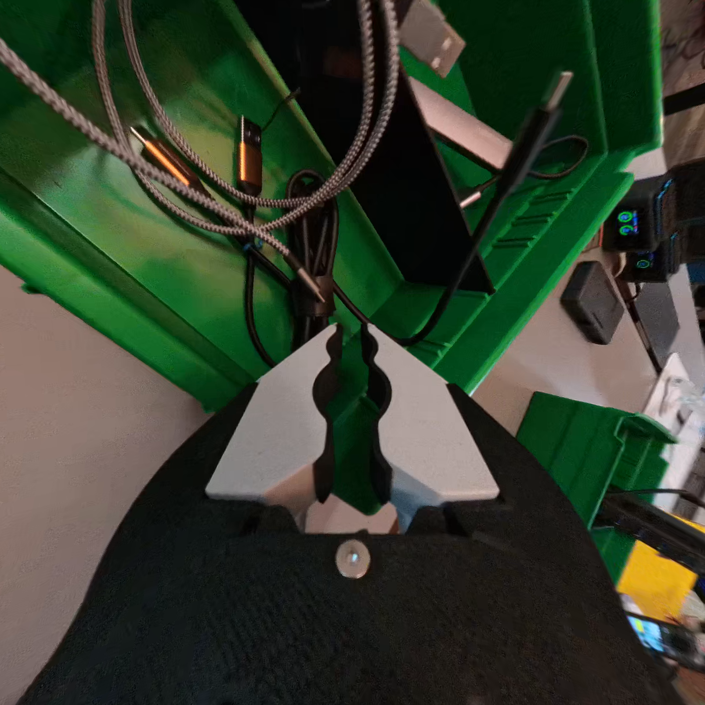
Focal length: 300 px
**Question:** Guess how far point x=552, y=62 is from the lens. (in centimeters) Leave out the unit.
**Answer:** 18.4

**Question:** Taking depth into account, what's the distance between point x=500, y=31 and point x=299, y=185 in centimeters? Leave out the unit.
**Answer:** 16.7

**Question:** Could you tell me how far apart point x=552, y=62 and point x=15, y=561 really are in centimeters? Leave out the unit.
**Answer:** 41.7

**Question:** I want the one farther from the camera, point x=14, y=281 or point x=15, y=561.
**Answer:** point x=15, y=561

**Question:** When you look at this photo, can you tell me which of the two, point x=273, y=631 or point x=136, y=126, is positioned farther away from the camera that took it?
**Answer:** point x=136, y=126

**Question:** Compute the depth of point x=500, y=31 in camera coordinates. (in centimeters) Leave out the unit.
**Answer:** 18.8

